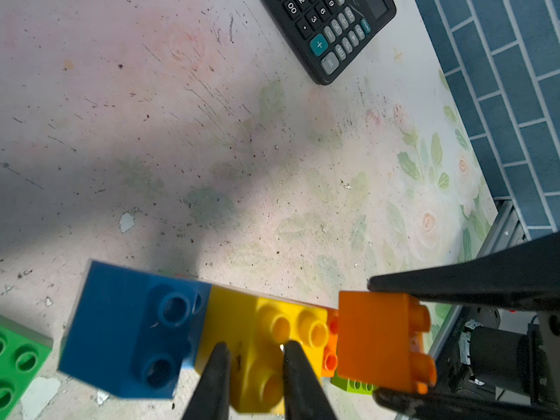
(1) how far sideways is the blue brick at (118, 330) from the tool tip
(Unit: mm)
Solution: left: 41
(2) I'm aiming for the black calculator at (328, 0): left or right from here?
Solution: right
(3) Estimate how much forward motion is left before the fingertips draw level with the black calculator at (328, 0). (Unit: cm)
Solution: 30.5
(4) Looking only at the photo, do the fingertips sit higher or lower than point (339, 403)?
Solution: higher
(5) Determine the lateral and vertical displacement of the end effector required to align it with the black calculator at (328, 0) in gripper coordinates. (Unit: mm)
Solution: right: 78, up: 105
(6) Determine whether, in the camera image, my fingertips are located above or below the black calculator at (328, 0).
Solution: below
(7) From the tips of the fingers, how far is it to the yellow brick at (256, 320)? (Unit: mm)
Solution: 12
